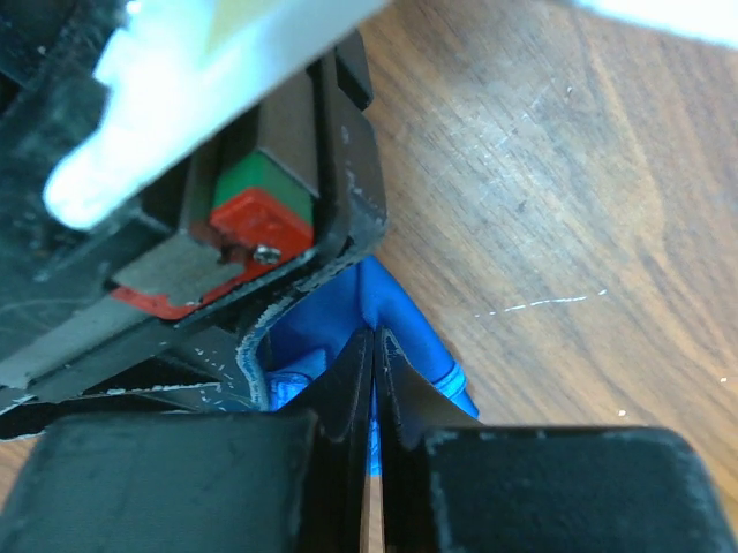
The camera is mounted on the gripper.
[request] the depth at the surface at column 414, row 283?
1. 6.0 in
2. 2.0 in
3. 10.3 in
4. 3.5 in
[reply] 1
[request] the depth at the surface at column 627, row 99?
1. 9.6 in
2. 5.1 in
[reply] 2
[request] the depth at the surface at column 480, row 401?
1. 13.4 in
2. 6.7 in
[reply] 2
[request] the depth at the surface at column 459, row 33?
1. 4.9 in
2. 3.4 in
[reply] 1
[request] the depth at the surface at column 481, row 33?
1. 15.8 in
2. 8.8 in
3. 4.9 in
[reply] 3
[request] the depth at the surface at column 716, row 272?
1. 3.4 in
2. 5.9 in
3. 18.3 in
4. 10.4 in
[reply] 2
